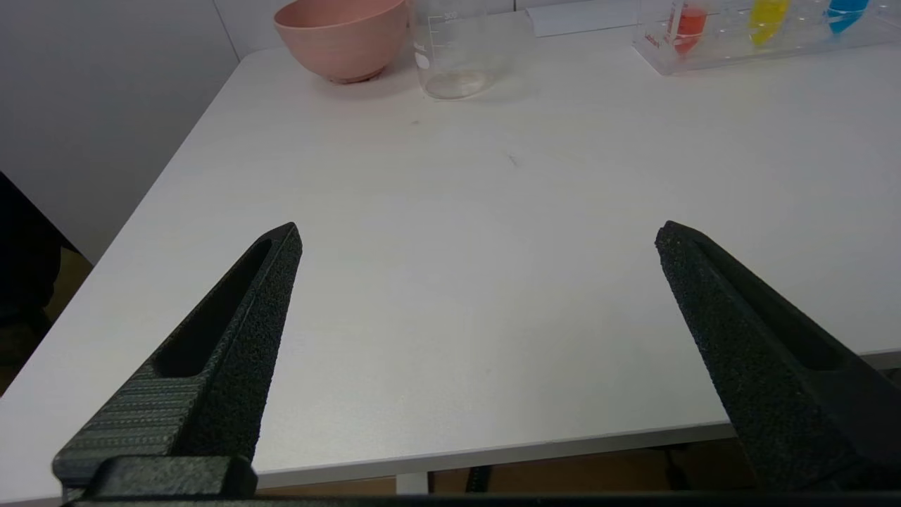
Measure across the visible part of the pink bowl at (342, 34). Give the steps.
Actual span ≈ 12.6 cm
Edge pixels: (284, 41), (404, 41)
Apparent span = 404 - 284 = 120 px
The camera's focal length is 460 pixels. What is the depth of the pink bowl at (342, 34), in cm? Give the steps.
Depth = focal length × actual span / apparent span = 460 × 12.6 / 120 = 48.3 cm
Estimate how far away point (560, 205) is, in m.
0.323
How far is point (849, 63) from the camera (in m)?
0.403
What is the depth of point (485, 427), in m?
0.219
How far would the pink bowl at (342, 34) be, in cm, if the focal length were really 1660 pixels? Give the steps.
Depth = focal length × actual span / apparent span = 1660 × 12.6 / 120 = 174.3 cm
